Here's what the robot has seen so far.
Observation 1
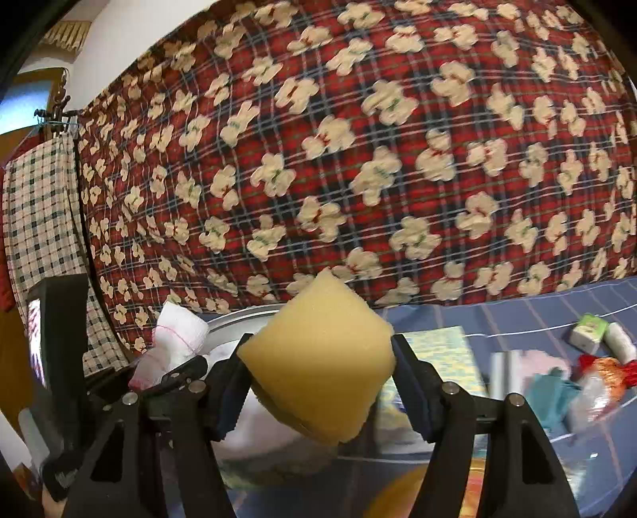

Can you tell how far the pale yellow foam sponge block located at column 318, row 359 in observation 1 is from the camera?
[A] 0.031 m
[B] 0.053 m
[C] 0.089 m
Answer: C
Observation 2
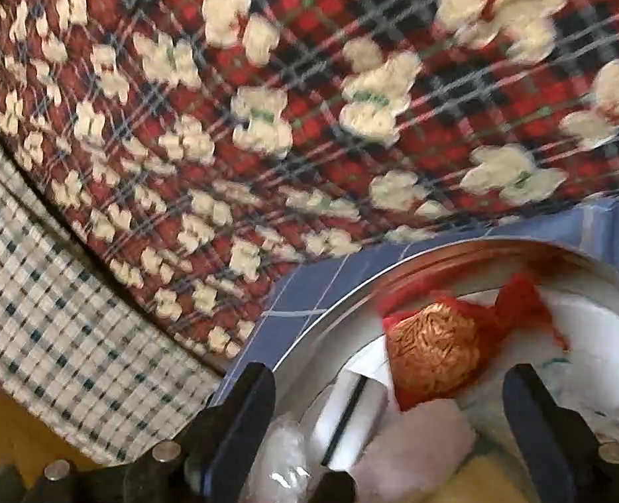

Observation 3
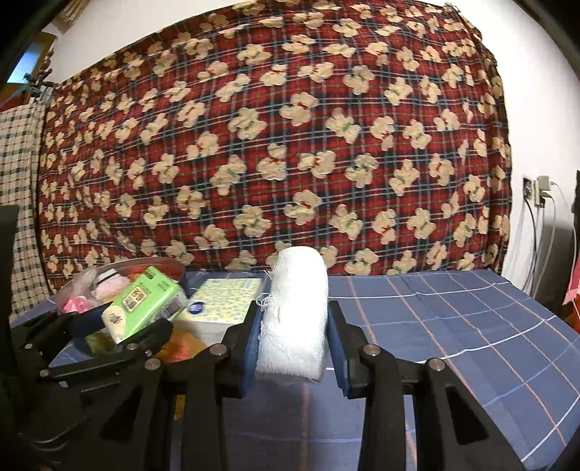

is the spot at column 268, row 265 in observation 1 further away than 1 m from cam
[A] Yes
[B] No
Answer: B
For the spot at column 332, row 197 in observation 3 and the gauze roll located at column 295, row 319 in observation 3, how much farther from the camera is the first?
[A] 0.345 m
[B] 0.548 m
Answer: A
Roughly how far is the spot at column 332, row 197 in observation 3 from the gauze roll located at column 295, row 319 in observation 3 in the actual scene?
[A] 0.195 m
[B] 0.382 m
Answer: B
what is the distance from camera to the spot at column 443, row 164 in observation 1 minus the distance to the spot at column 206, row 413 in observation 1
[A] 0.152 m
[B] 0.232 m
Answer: B
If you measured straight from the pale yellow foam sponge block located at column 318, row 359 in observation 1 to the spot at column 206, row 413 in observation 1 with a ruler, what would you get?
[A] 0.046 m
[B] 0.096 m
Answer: A
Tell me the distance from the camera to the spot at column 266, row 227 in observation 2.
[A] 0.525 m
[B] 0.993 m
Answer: A
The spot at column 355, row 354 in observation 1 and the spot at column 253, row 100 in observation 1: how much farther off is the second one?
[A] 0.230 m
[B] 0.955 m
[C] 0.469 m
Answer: A
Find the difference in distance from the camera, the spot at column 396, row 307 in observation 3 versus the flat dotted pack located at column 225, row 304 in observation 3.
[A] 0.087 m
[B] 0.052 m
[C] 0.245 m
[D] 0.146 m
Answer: A
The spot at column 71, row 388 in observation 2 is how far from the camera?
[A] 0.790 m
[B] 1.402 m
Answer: A
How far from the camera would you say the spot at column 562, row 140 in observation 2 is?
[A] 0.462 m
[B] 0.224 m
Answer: B
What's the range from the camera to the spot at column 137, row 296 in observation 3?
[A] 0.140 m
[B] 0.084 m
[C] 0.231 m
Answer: A
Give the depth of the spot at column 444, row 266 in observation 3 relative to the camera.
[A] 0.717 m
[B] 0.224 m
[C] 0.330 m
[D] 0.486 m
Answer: D
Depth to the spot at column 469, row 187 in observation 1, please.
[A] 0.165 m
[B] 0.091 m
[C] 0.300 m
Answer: C
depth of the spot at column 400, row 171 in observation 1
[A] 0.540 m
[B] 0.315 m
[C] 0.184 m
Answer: B
